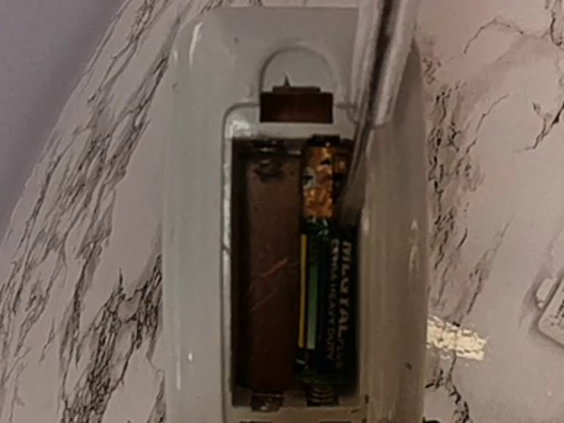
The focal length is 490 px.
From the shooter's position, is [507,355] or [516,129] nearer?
[507,355]

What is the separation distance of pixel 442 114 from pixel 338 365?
144 mm

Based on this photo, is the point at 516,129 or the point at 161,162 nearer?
the point at 516,129

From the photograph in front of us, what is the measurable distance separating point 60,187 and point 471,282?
1.257 ft

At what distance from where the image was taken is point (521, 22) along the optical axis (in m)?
0.186

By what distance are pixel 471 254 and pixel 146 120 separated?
274 millimetres

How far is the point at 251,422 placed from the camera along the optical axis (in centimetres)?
7.9

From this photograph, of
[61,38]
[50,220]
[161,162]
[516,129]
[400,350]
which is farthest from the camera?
[61,38]

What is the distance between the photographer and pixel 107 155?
1.258 feet

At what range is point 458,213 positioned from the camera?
17.5 cm

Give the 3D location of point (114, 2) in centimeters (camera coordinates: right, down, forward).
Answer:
(-21.5, -26.4, 56.4)

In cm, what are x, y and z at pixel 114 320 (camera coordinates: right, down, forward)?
(-10.4, 6.7, 28.8)

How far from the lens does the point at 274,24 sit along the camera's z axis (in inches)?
3.41

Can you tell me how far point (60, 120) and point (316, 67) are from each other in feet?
1.637

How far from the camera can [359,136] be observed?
3.25 inches

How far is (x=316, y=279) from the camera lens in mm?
84

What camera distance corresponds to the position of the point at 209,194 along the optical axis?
8.4 cm

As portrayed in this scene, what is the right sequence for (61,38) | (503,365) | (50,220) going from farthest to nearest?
(61,38) > (50,220) > (503,365)

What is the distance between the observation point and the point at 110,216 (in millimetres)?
341

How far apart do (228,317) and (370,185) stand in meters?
0.033

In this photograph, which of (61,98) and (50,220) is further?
(61,98)

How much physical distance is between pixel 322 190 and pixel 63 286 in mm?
323

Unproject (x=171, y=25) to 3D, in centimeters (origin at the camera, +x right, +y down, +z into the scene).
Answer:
(-9.9, -16.5, 41.1)
